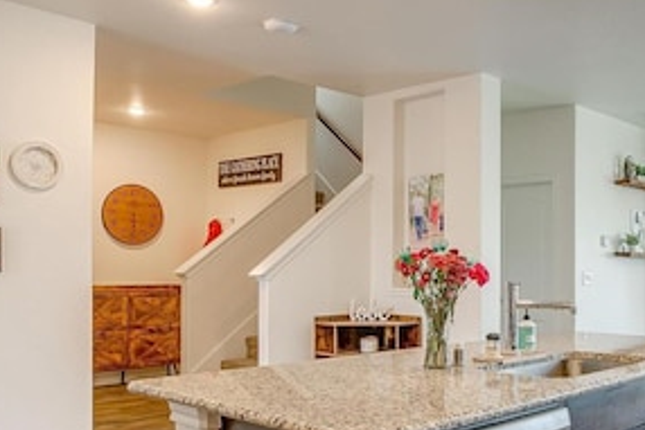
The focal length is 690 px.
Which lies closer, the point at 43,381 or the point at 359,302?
the point at 43,381

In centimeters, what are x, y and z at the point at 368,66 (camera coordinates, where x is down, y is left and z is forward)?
(-101, -35, 487)

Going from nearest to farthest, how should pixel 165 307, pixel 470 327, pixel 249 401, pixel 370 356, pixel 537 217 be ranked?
1. pixel 249 401
2. pixel 370 356
3. pixel 470 327
4. pixel 537 217
5. pixel 165 307

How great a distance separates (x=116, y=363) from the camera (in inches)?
276

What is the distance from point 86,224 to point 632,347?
3156mm

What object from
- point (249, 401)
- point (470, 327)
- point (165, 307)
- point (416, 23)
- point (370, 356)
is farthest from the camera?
point (165, 307)

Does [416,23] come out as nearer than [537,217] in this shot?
Yes

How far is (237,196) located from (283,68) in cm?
318

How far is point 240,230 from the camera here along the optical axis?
674 centimetres

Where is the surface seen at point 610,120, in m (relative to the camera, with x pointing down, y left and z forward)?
(-0.88, -2.62, 5.99)

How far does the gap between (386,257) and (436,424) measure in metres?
4.15

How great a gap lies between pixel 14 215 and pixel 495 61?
9.78 feet

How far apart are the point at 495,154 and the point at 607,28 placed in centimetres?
137

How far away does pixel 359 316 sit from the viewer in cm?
527

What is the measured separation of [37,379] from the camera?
13.7ft

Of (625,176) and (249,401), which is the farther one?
(625,176)

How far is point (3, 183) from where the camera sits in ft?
13.6

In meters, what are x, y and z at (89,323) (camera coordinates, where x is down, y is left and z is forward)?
(0.65, 1.31, 4.36)

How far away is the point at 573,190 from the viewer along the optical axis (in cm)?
557

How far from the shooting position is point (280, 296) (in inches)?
203

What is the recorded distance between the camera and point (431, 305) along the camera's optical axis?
7.76ft

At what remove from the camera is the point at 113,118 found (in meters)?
7.54

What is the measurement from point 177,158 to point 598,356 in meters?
6.45
